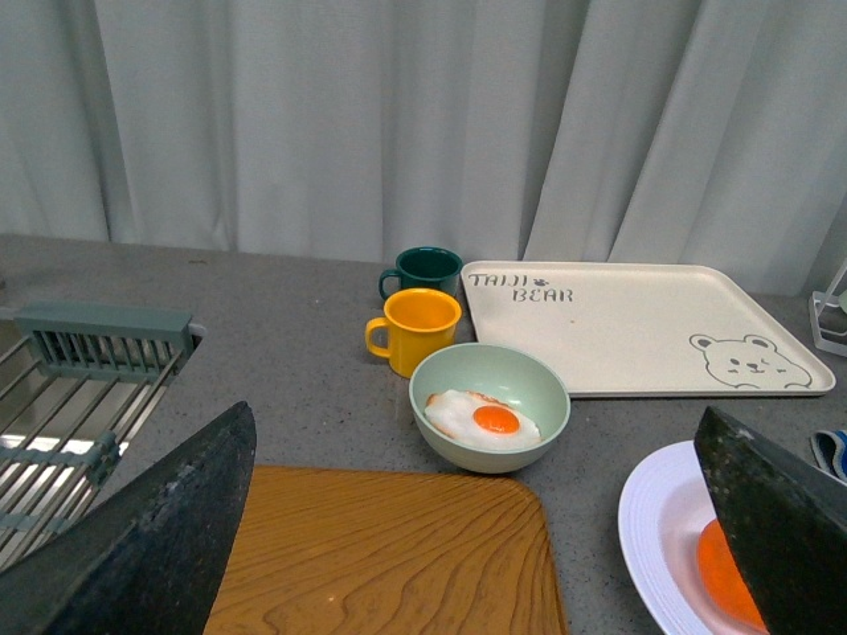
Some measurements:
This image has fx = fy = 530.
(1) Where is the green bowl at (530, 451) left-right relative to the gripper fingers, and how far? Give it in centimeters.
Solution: 7.2 cm to the right
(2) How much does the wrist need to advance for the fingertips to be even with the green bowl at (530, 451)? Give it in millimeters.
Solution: 222 mm
